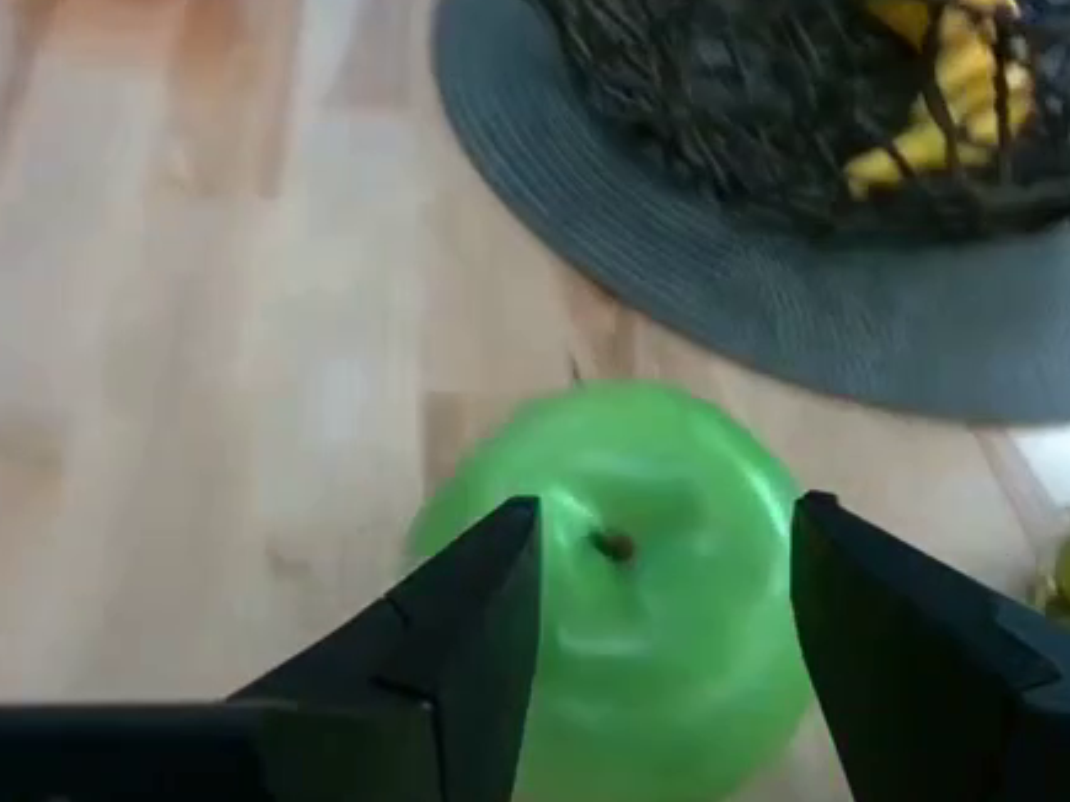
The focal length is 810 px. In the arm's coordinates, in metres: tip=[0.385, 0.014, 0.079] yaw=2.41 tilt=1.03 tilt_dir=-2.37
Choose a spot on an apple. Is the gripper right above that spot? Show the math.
Apple: at (613, 596)
Going straight down, the gripper lands at: (657, 612)
Gap right in the picture ≈ -0.007 m
Gap up in the picture ≈ 0.003 m
Picture right, in the arm's axes = (cos(yaw), sin(yaw)) = (cos(2.41), sin(2.41)) = (-0.744, 0.668)
Picture up, in the arm's axes = (-sin(yaw), cos(yaw)) = (-0.668, -0.744)
Move = gap right × picture right + gap up × picture up = -0.007 × (-0.744, 0.668) + 0.003 × (-0.668, -0.744) = (0.003, -0.007) m
Goal = tip + move = (0.385, 0.014) + (0.003, -0.007) = (0.388, 0.007) m
Distance to move = √(0.003² + (-0.007)²) = 0.008 m
Lined up (within 0.02 m)? 0.008 < 0.02, so yes
